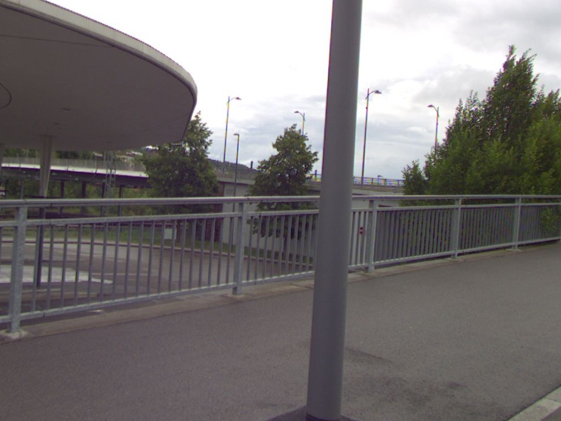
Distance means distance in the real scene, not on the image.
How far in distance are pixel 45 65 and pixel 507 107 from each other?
401 inches

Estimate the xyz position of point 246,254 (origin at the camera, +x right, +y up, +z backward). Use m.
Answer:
(-2.94, -3.55, -51.18)

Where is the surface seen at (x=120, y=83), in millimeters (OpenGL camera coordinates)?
(-3921, 3005, -14383)

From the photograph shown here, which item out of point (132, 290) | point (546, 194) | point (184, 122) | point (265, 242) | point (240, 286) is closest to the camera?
point (546, 194)

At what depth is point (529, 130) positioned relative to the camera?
14504 millimetres

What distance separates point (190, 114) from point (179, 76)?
7.25 meters

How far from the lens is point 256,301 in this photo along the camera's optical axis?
2970 centimetres

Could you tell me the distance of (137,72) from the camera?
13.7m

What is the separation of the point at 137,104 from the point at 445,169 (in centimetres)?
853

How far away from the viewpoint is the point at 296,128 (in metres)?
52.5

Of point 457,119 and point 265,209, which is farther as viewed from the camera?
point 265,209

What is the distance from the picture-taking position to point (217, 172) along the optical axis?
58363 millimetres

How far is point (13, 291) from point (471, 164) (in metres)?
18.7

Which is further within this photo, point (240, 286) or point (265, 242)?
point (265, 242)

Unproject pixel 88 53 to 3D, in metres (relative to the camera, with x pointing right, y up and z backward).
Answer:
(-3.93, 3.09, -11.83)

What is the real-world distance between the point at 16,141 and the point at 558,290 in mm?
31070

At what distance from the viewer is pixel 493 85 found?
14688 mm

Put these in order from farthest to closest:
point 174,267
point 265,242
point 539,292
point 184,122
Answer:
point 265,242, point 184,122, point 539,292, point 174,267

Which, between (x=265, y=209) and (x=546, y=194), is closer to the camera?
(x=546, y=194)

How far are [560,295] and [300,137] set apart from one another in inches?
1770

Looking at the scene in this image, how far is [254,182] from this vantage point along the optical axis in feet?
191

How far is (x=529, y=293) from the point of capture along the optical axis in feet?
25.1

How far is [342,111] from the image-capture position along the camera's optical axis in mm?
2932
